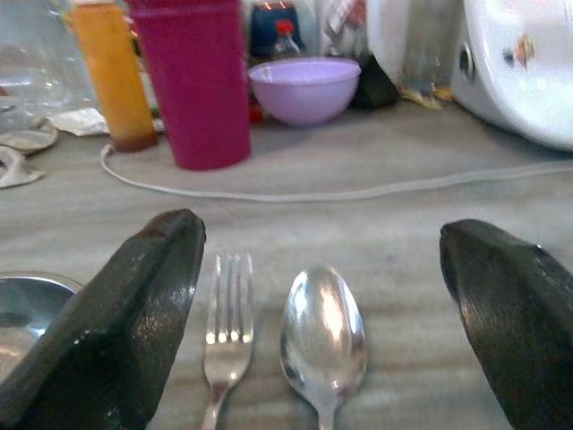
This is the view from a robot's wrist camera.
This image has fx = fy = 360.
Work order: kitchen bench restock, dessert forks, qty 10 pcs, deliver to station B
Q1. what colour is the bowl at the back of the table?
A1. It's light purple.

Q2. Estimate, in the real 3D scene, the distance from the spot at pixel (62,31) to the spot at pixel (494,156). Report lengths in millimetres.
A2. ~635 millimeters

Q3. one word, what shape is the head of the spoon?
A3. Oval

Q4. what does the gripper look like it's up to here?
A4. It looks like it's reaching toward the cutlery on the table, probably to pick a piece up.

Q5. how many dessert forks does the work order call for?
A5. 10 pcs

